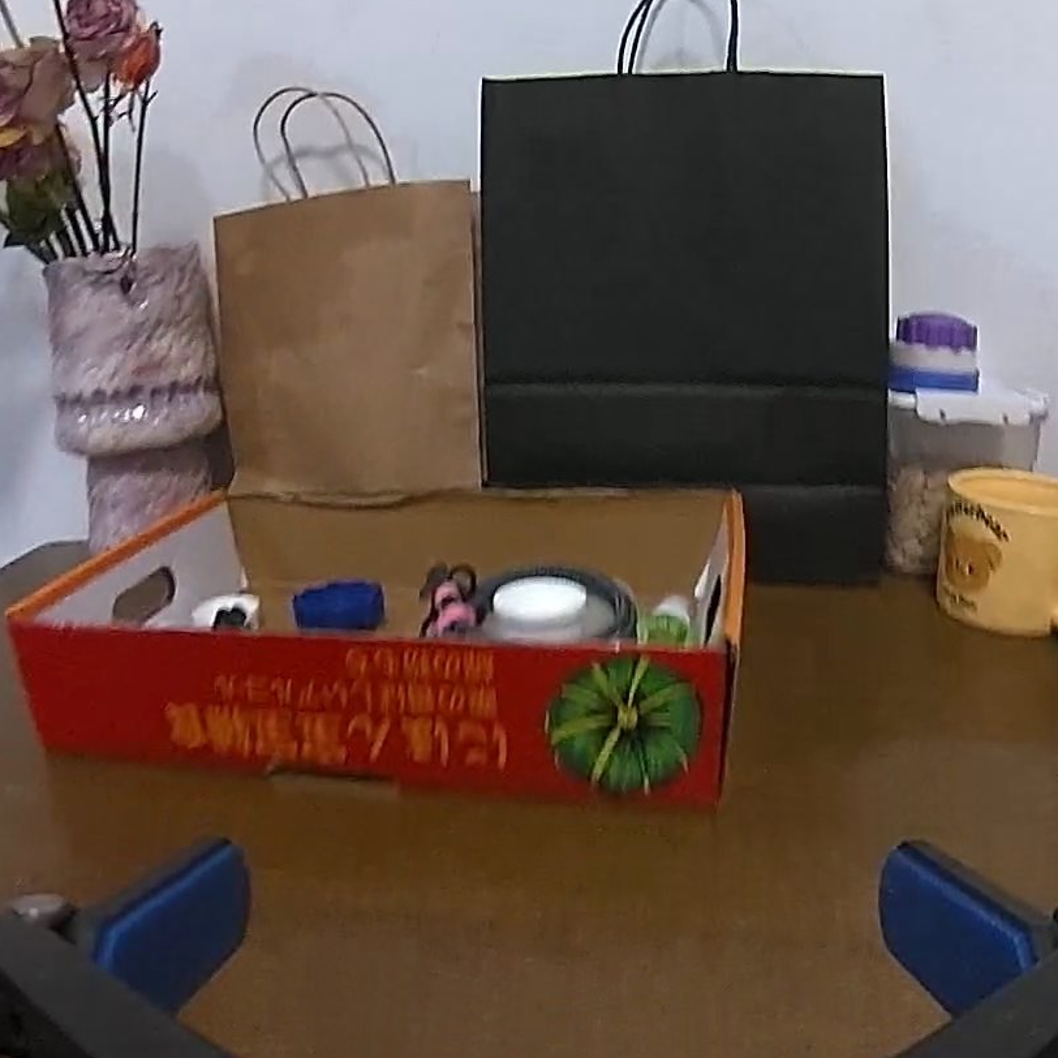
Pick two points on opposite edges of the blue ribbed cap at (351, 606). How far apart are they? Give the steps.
Actual span ~ 5.5 cm
Edge pixels: (291, 606), (385, 606)
Apparent span = 385 - 291 = 94 px
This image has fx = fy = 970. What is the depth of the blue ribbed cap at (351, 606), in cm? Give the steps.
Distance = focal length * actual span / apparent span = 970 * 5.5 / 94 = 56.8 cm
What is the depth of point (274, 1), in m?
0.625
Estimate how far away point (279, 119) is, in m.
0.662
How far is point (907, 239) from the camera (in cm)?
64.3
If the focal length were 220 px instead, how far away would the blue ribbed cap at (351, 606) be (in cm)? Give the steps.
Distance = focal length * actual span / apparent span = 220 * 5.5 / 94 = 12.9 cm
